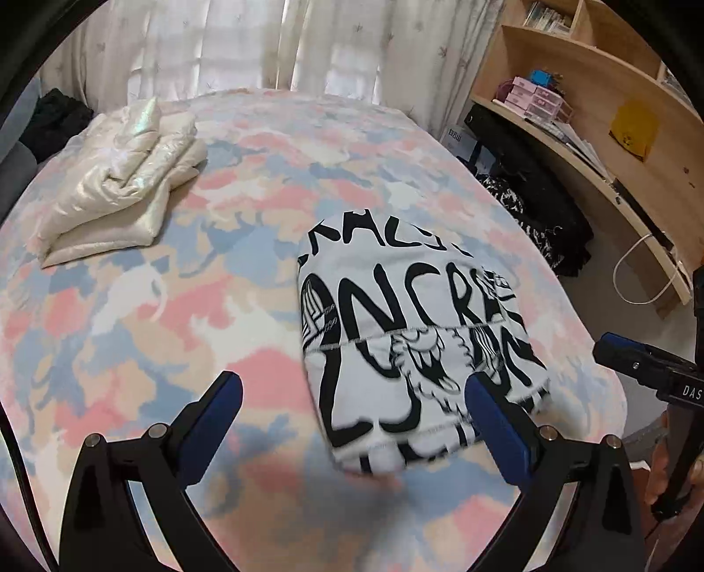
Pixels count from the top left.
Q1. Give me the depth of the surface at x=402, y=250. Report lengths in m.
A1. 0.328 m

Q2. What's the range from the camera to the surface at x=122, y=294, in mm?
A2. 259 mm

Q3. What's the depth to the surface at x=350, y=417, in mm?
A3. 214 mm

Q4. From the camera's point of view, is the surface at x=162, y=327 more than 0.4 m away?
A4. no

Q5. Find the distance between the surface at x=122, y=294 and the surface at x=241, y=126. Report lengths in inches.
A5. 23.0 in

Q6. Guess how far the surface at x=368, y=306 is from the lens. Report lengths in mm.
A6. 275 mm

